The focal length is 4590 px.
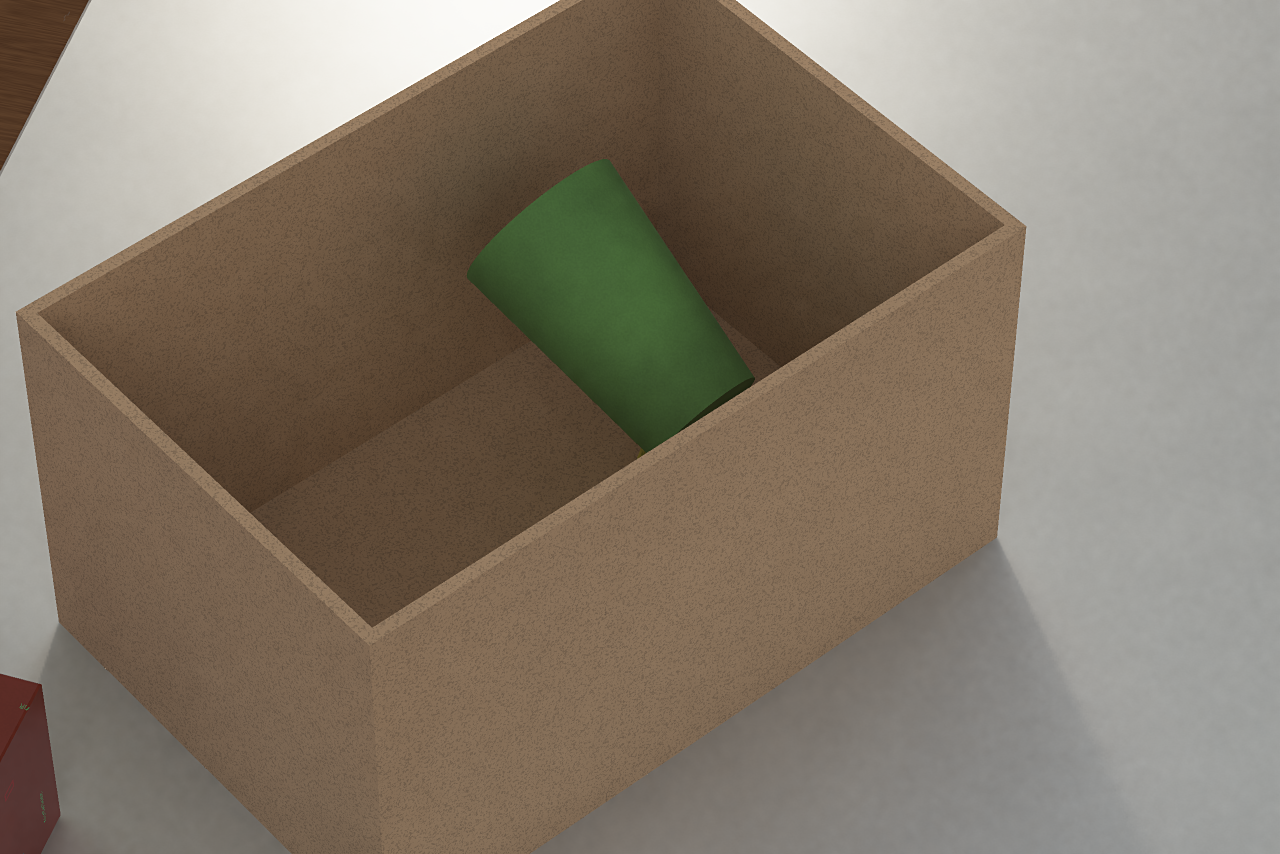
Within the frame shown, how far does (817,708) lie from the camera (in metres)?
1.712

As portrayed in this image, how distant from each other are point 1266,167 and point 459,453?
0.369 m

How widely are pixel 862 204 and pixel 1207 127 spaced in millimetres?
263

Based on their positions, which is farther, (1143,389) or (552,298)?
(1143,389)

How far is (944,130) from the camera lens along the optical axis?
192.1 centimetres

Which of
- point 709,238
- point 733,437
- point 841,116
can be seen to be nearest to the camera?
point 733,437

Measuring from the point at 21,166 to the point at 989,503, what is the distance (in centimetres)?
44.2

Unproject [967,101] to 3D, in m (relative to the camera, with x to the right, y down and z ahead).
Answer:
(0.138, -0.137, 1.932)

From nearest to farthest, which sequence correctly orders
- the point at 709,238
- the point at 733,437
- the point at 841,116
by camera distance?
the point at 733,437
the point at 841,116
the point at 709,238

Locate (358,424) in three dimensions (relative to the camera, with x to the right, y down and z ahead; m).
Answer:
(-0.110, -0.001, 1.786)

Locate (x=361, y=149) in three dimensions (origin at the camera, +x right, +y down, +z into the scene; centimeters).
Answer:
(-10.2, -10.2, 168.4)

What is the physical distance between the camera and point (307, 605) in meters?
1.536

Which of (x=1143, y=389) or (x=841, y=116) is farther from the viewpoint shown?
(x=1143, y=389)

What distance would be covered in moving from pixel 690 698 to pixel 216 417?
0.209m

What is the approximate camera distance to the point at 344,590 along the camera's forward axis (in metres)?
1.745

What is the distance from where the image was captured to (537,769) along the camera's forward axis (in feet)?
5.359

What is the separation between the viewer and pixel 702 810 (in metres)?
1.679

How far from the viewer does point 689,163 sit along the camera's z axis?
1.801m

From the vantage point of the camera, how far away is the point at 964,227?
1.666 m

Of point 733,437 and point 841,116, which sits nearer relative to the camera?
point 733,437

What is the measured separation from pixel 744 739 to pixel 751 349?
196mm

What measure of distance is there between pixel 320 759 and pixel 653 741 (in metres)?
0.143

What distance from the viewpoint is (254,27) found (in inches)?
77.22
